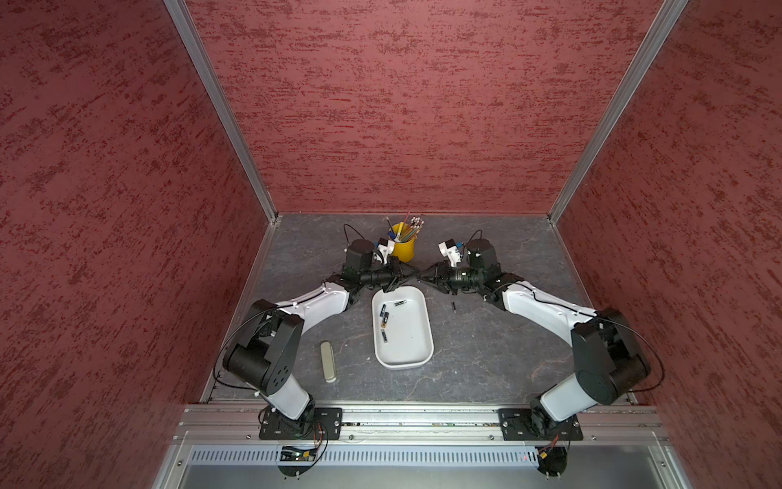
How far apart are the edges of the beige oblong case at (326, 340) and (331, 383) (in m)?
0.114
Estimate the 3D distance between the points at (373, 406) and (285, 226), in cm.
75.9
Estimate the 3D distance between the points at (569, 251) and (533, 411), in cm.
72.0
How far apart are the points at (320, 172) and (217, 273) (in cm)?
48.9
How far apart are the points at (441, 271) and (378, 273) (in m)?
0.167
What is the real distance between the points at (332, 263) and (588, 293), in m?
0.932
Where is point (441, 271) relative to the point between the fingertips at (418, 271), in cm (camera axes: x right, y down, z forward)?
5.9, -0.6, -6.6
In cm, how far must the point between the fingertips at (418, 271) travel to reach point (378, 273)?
13.6
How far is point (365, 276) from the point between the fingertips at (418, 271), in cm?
16.9
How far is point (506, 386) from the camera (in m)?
0.817
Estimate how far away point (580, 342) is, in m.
0.459
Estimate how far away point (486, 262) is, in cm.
69.1
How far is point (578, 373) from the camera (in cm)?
48.9
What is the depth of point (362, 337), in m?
0.905
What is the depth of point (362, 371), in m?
0.843
